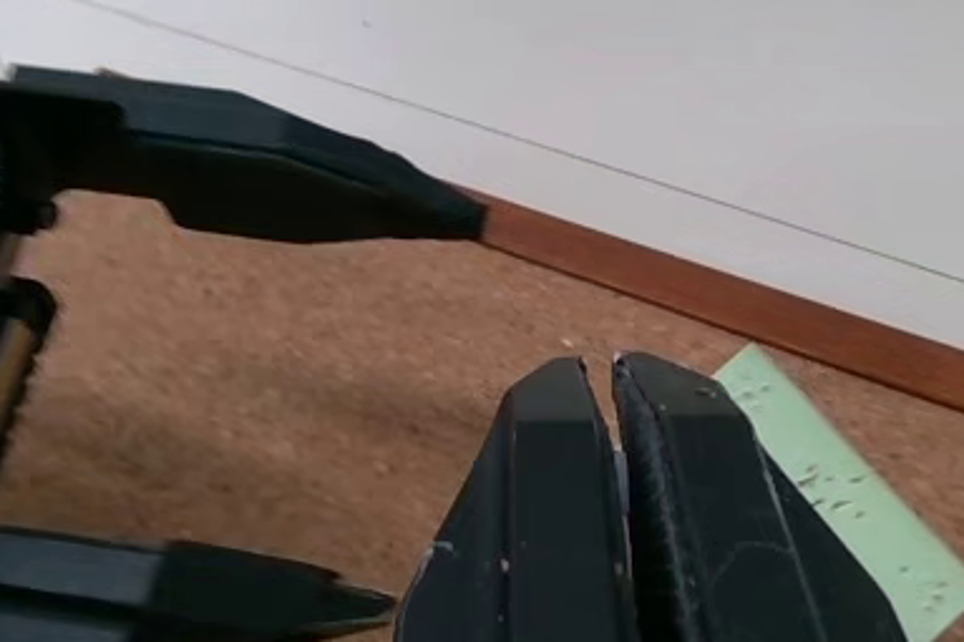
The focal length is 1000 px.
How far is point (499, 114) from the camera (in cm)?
34.0
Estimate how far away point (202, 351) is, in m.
0.253
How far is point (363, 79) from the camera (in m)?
0.360
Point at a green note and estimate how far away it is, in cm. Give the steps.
Pixel: (851, 504)
Edge pixels: (749, 346), (953, 624)
Apparent size = sqrt((953 - 749)^2 + (624 - 346)^2) = 345 px
Actual size: about 7.8 cm
Depth = focal length * actual size / apparent size = 1000 * 7.8 / 345 = 22.6 cm
